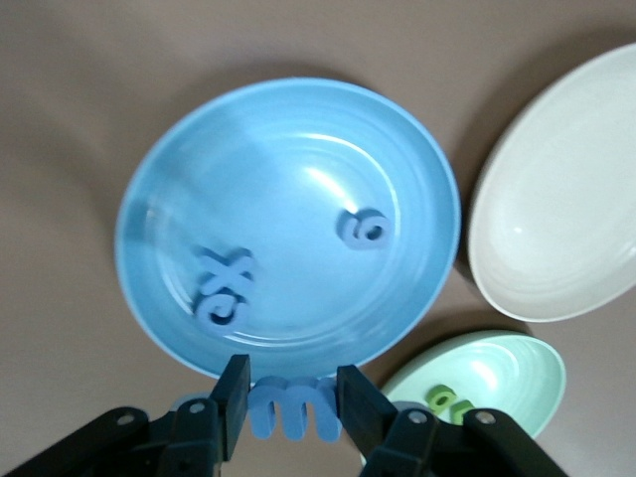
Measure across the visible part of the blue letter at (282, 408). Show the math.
Actual size ≈ 3.5 cm
Edges: (248, 408), (336, 410)
Apparent size = √((336 − 248)² + (410 − 408)²) = 88 px
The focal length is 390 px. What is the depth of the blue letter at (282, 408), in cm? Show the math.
Distance = focal length × actual size ÷ apparent size = 390 × 3.5 ÷ 88 = 15.5 cm
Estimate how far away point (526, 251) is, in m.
0.292
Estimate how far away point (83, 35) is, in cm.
17.1
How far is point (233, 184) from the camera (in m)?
0.212
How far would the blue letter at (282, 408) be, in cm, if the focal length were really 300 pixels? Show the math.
Distance = focal length × actual size ÷ apparent size = 300 × 3.5 ÷ 88 = 11.9 cm
